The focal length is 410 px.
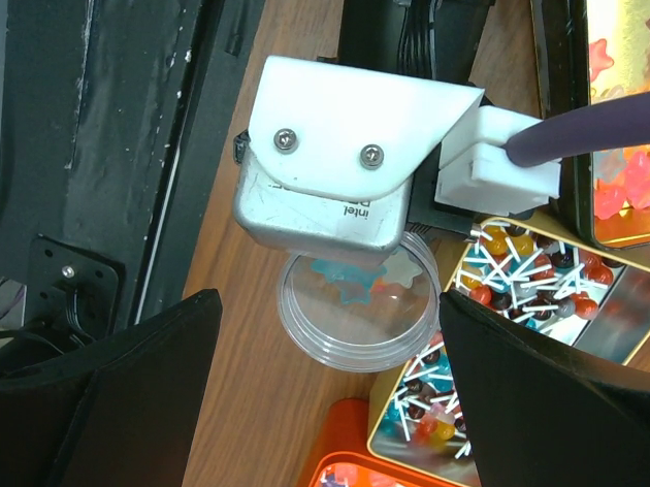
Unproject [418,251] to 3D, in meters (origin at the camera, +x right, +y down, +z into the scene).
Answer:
(0.039, 0.003, 0.171)

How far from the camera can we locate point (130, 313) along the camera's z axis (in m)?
0.329

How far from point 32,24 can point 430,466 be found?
0.392 metres

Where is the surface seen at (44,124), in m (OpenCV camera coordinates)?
(-0.186, -0.079, 0.270)

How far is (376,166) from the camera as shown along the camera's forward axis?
0.090 meters

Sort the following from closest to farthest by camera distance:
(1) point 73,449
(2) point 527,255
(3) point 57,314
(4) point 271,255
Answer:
1. (1) point 73,449
2. (2) point 527,255
3. (4) point 271,255
4. (3) point 57,314

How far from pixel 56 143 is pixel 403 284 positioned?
0.821 feet

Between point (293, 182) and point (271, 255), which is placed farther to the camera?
point (271, 255)

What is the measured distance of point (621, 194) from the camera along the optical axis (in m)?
0.228

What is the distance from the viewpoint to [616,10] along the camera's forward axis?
0.665 feet

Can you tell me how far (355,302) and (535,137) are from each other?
0.475ft

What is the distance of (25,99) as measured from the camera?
0.872 ft

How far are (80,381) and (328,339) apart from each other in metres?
0.113

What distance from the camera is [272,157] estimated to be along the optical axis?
0.305 feet

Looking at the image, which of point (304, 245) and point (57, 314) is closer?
point (304, 245)

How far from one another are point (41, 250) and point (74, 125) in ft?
0.330

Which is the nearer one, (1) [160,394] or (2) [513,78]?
(1) [160,394]

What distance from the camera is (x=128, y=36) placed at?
24.4 cm

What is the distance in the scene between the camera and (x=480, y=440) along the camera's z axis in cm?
10.8

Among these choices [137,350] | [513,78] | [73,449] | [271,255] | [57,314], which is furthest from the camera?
[57,314]

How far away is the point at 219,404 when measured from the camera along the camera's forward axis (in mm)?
354

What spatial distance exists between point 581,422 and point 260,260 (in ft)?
0.807

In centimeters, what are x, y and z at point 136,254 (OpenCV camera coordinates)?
(-14.1, 0.8, 30.4)
